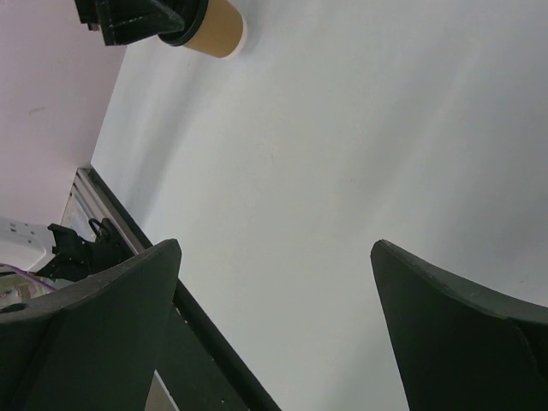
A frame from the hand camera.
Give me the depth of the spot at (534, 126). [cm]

27.0

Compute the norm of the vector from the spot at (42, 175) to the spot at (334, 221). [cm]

74.4

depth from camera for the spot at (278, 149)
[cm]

43.8

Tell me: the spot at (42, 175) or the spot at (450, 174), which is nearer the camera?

spot at (450, 174)

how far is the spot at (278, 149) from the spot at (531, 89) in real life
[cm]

26.6

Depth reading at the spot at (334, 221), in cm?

38.0

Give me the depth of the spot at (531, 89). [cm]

27.3

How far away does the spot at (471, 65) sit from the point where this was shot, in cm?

30.2

